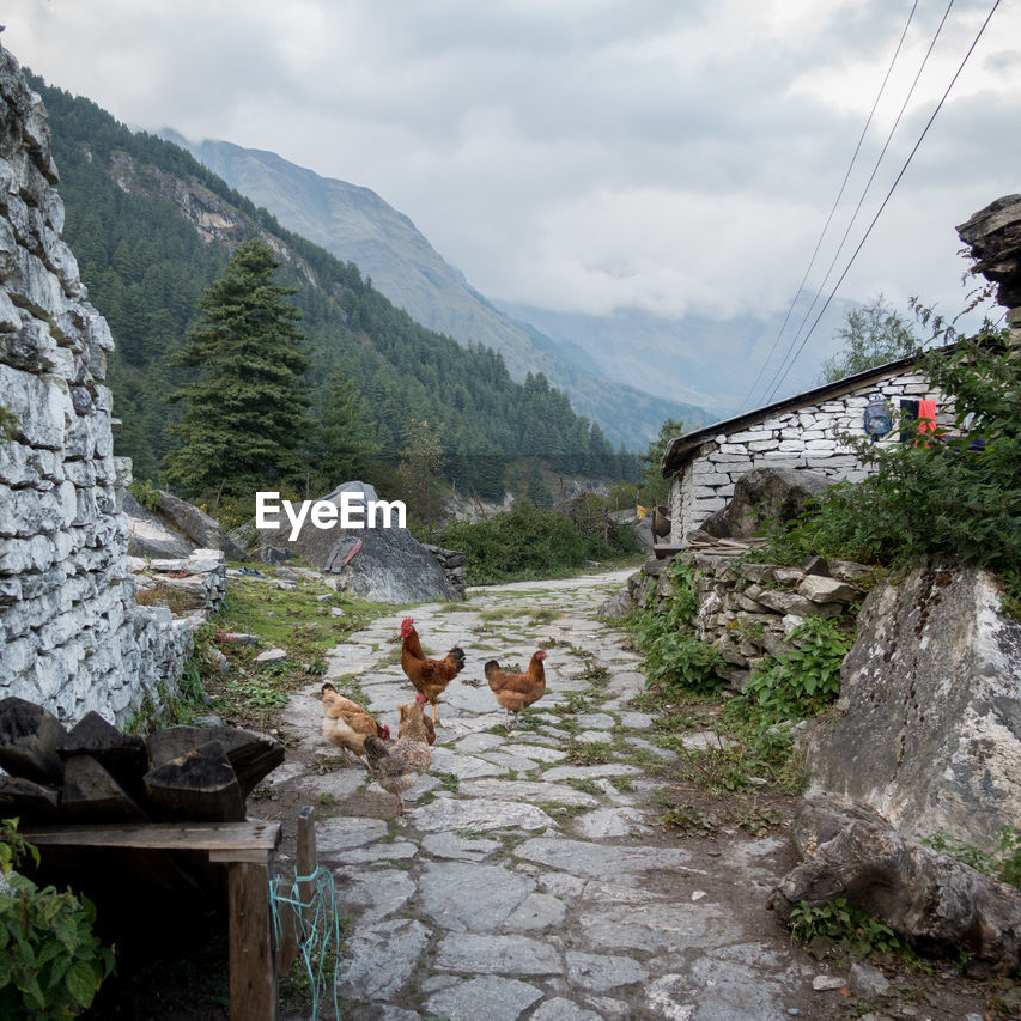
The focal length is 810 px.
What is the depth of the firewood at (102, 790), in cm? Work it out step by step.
Opposite edges: (62, 809), (144, 809)
True size: about 22.1 cm
Apparent size = 144 - 62 = 82 px
Distance from the camera = focal length * true size / apparent size = 810 * 22.1 / 82 = 218.3 cm
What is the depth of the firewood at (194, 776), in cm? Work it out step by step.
Opposite edges: (143, 780), (238, 780)
True size: about 25.7 cm
Apparent size = 238 - 143 = 95 px
Distance from the camera = focal length * true size / apparent size = 810 * 25.7 / 95 = 219.1 cm
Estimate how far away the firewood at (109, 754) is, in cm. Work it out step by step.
Opposite edges: (69, 731), (148, 770)
True size: about 24.9 cm
Apparent size = sqrt((148 - 69)^2 + (770 - 731)^2) = 88 px
Distance from the camera = focal length * true size / apparent size = 810 * 24.9 / 88 = 229.2 cm
